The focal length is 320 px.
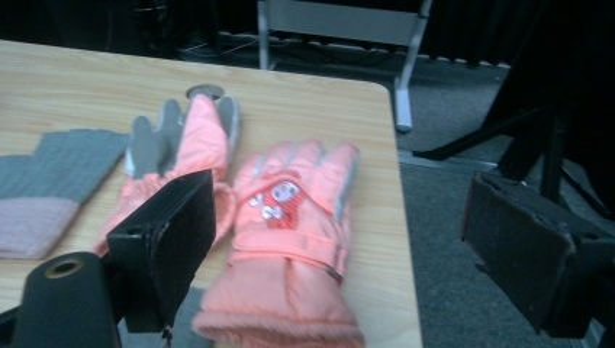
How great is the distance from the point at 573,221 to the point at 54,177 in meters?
0.354

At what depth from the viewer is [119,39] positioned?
1.382 m

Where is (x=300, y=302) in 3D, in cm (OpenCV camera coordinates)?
(-0.3, 7.0, 17.1)

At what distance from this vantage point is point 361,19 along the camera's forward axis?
1.452 meters

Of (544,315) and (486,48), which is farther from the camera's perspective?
(486,48)

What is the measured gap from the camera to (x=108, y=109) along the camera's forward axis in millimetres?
383

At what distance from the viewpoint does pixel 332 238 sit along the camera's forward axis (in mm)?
210

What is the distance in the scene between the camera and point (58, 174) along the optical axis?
283 mm

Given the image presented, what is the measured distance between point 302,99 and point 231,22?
1816 mm

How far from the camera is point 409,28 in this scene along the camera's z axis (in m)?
1.454

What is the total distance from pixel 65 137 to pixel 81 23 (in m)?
1.217

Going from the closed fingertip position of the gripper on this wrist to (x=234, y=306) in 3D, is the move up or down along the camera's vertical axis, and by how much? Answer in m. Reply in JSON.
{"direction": "down", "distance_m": 0.065}

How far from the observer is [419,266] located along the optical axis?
3.069ft

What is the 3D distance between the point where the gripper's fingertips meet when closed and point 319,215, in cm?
11.1

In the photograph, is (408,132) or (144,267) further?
(408,132)

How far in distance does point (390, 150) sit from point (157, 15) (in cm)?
184.8

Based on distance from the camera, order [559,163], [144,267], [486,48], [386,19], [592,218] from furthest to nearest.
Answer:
1. [486,48]
2. [386,19]
3. [592,218]
4. [559,163]
5. [144,267]

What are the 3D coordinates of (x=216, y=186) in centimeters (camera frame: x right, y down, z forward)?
(-6.7, 0.9, 23.3)

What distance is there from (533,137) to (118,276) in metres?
1.327

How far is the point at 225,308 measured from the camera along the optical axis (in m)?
0.170

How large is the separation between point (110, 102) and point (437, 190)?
108.0cm

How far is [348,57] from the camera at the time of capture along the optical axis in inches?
78.40

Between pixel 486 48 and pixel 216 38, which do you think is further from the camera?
pixel 486 48

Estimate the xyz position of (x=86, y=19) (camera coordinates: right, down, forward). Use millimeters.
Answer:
(-866, -605, 1227)

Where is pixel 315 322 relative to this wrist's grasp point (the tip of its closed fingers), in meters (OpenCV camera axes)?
(-0.004, 0.071, 0.052)

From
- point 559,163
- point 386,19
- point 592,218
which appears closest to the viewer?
point 559,163

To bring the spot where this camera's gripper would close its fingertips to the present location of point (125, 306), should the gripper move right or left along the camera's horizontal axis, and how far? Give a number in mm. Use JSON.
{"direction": "left", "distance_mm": 46}
